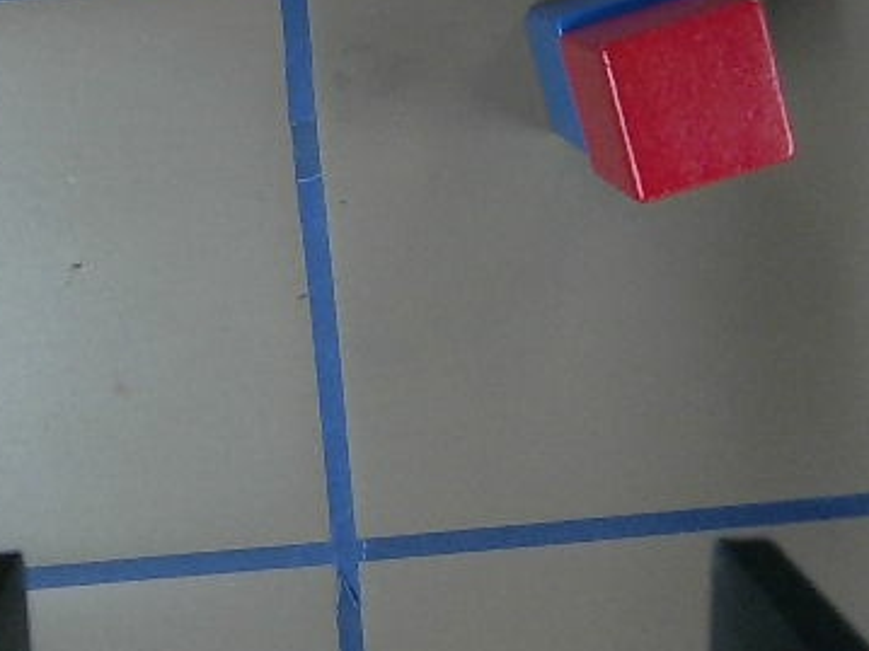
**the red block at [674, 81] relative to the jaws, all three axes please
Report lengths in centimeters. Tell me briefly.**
10 cm right, 6 cm up and 18 cm forward.

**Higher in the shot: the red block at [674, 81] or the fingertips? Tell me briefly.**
The red block at [674, 81] is higher in the shot.

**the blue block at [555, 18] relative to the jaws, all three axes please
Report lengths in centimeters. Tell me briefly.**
8 cm right, 8 cm up and 23 cm forward.

